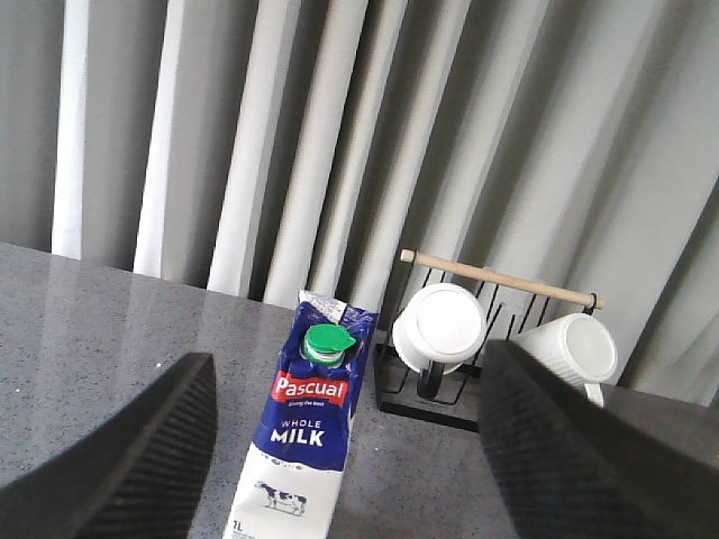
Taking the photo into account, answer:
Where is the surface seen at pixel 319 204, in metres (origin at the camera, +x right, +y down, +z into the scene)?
(-0.057, -0.056, 0.769)

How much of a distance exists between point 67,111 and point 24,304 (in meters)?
0.25

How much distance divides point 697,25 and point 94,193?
80.9cm

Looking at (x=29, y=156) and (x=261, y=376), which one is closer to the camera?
(x=261, y=376)

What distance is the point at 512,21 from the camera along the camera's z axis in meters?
0.67

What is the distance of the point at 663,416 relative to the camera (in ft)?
2.65

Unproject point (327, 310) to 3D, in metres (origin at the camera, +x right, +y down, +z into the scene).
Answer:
(-0.024, 0.049, 0.414)

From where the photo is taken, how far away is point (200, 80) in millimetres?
718

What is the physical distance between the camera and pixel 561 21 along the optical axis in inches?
26.96

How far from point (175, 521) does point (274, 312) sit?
71.2cm

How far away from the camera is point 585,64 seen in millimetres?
684

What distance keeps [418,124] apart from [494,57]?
0.404ft

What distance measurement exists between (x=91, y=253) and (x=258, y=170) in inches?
10.94

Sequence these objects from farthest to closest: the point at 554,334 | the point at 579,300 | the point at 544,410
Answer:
1. the point at 579,300
2. the point at 554,334
3. the point at 544,410

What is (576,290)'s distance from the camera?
817 mm

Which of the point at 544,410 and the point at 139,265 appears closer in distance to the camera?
the point at 544,410

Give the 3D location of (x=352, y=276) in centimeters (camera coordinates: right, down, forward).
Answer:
(-1.2, 4.8, 82.9)

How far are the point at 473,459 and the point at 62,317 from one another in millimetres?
502

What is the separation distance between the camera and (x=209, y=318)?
0.74m

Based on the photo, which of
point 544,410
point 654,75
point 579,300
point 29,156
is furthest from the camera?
point 29,156

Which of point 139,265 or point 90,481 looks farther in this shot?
point 139,265

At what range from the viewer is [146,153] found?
0.79 meters

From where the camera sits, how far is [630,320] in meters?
0.82
